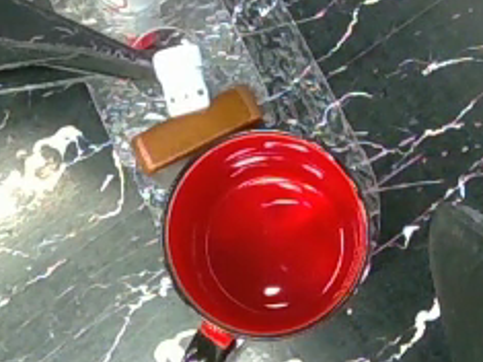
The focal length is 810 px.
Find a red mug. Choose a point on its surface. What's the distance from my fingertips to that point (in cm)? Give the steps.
Where the fingertips would meet: pixel (199, 229), depth ≈ 14.9 cm
Red mug: pixel (268, 223), depth ≈ 37.4 cm
Forward = object depth - fingertip depth = 37.4 - 14.9 = 22.5 cm
Right of the fingertips ≈ 2.9 cm
Down from the fingertips ≈ 2.7 cm
Straight-line distance = √(forward² + right² + down²) = √(22.5² + 2.9² + 2.7²) = 22.8 cm
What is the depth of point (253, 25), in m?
0.452
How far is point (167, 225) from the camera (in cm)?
34.6
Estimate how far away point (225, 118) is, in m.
0.357
